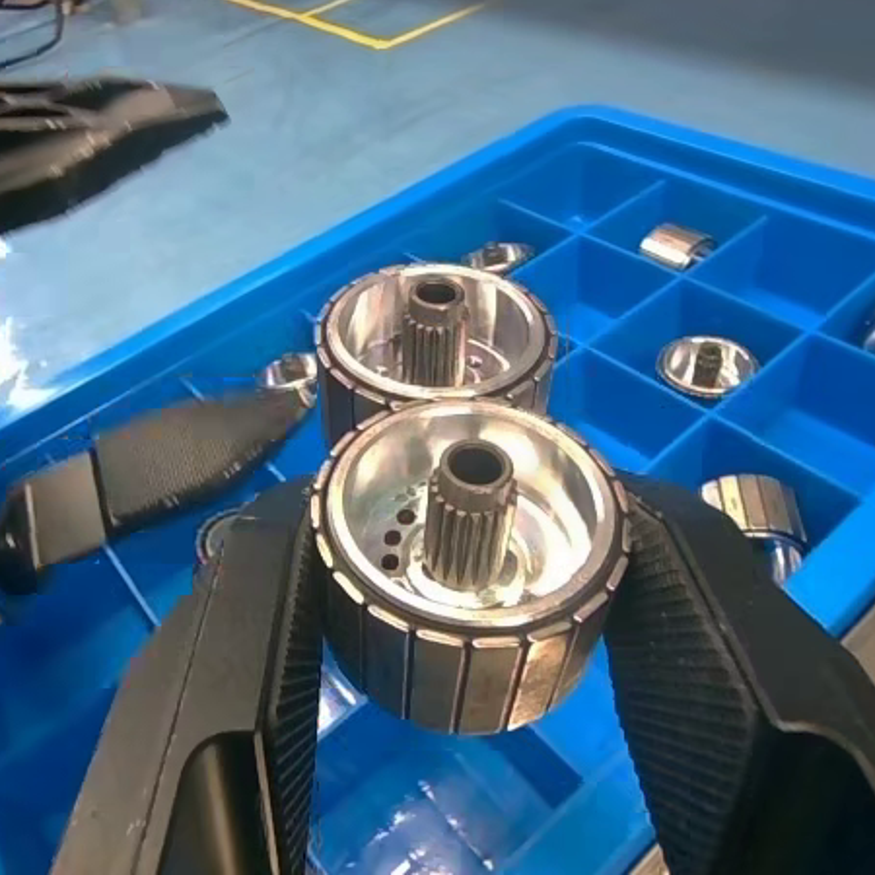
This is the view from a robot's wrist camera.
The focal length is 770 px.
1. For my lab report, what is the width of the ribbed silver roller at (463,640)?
Around 31 mm, I'd say.
